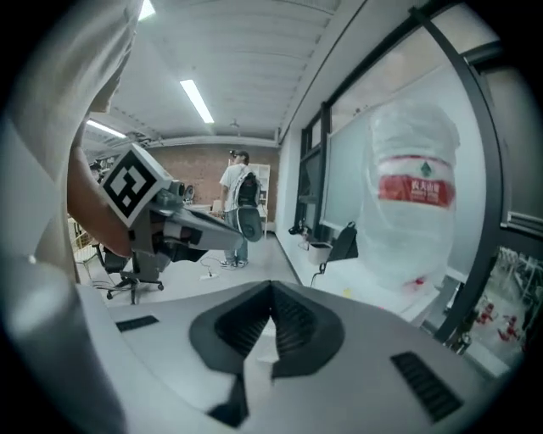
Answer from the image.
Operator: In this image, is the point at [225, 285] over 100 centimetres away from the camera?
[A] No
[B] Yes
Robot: [B]
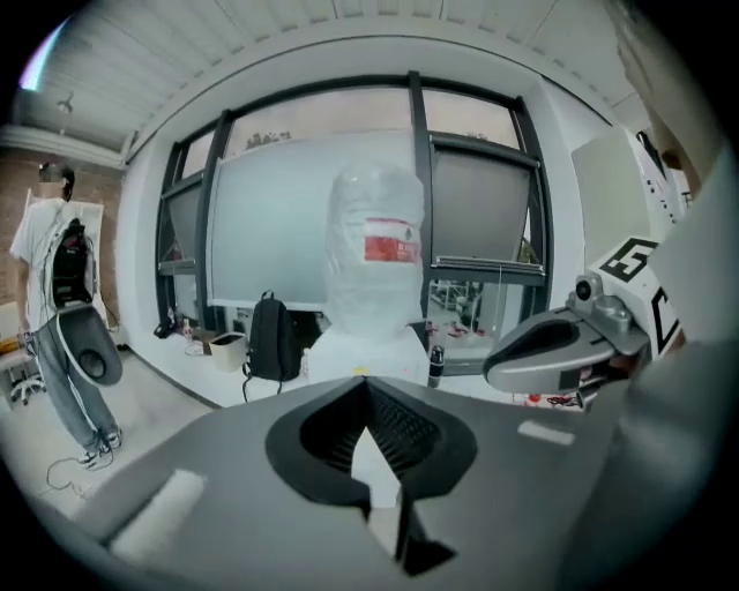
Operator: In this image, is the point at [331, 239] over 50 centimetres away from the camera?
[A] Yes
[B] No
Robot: [B]
